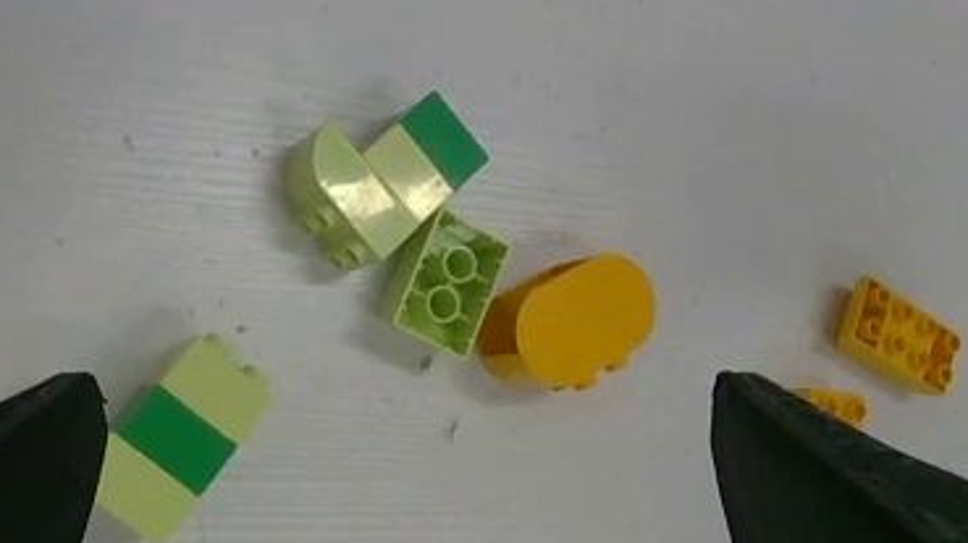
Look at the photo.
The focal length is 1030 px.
Determine if the dark green brick located at (161, 426) sits right or left of the orange-yellow brick located at (895, 337) in the picture.
Left
compared to the orange-yellow brick located at (895, 337), is the dark green brick located at (161, 426) farther from or closer to the camera?
Closer
Check this for me: is the orange-yellow brick located at (895, 337) narrower than 70 mm?
Yes
In the picture, does the path from the orange-yellow brick located at (895, 337) to the dark green brick located at (161, 426) go down or up?
Down
